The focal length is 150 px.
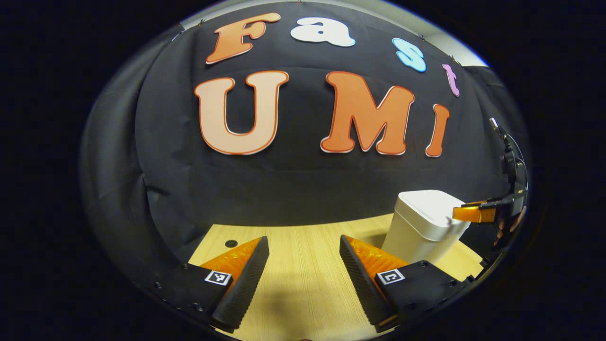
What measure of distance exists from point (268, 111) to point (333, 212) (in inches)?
19.67

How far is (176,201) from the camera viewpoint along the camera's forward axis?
45.2 centimetres

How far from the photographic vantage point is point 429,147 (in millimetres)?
512

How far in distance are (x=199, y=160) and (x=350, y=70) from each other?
0.664m

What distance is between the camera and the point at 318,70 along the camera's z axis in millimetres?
390

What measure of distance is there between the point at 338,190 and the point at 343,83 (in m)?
0.440

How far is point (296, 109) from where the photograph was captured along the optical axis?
1.438 feet

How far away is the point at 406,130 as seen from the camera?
0.480 meters

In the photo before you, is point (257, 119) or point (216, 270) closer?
point (216, 270)

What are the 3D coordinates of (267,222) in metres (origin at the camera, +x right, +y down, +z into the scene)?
(-0.147, 0.236, 0.602)

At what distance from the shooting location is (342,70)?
39.1 centimetres

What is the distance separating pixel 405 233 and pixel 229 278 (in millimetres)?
414

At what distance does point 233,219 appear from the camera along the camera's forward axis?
0.587 metres

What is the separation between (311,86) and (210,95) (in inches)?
13.85

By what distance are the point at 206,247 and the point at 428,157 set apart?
108.0cm

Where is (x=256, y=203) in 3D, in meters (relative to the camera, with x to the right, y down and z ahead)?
(-0.178, 0.132, 0.559)

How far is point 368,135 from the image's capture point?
1.573ft

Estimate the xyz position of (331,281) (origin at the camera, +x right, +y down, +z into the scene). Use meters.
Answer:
(0.090, 0.375, 0.348)

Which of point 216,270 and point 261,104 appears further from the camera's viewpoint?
point 261,104

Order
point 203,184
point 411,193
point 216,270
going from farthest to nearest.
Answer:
1. point 203,184
2. point 411,193
3. point 216,270

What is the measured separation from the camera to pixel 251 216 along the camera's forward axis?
0.583 meters

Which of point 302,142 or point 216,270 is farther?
point 302,142

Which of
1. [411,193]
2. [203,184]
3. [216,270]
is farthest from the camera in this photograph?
[203,184]
